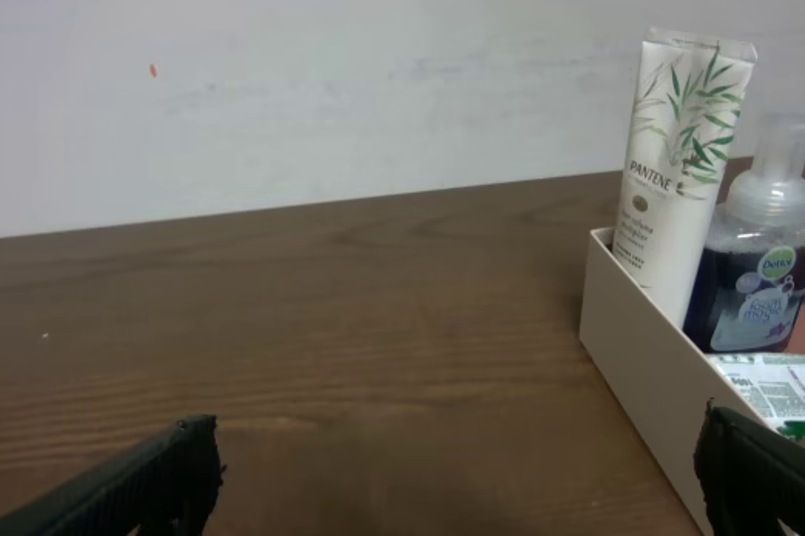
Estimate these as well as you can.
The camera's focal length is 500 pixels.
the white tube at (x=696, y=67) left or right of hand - Right.
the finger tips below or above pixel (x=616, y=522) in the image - Above.
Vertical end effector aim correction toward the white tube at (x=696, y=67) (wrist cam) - Up.
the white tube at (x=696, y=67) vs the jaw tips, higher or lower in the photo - Higher.
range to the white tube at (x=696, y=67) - 0.234m.
